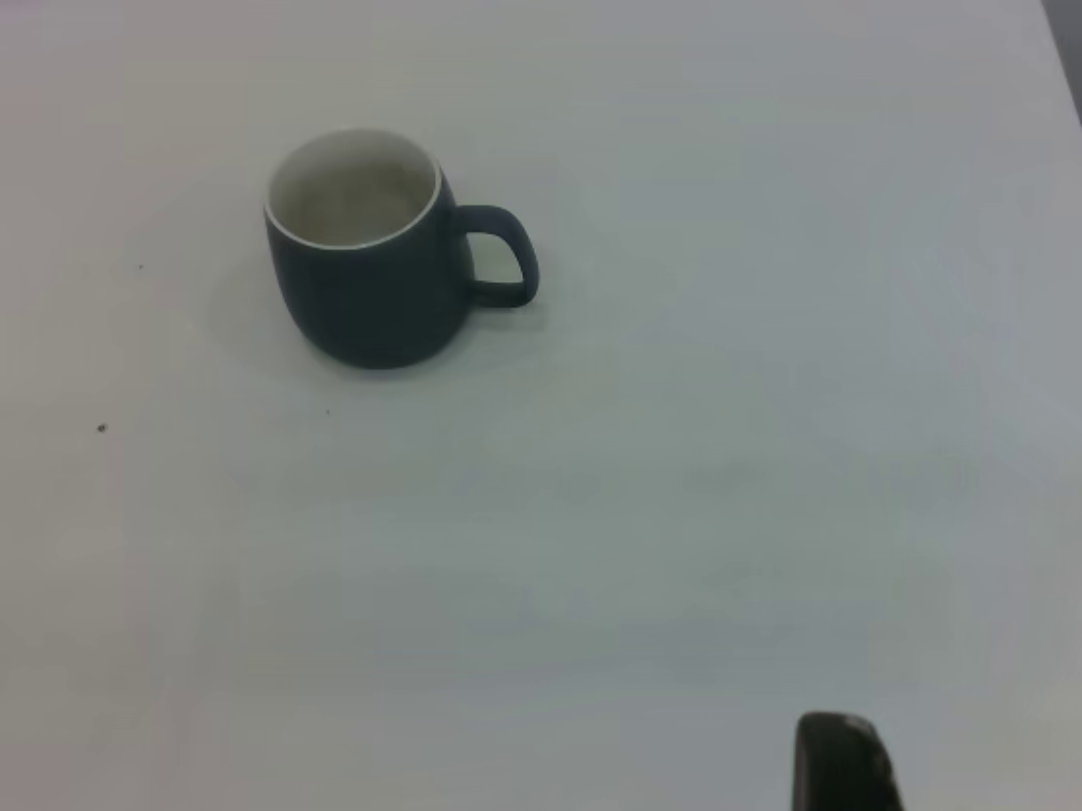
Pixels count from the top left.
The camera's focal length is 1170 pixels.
Jaw opening for the cup?
Answer: 9.3 cm
In this picture, how far from the camera is the cup?
Answer: 53.3 cm
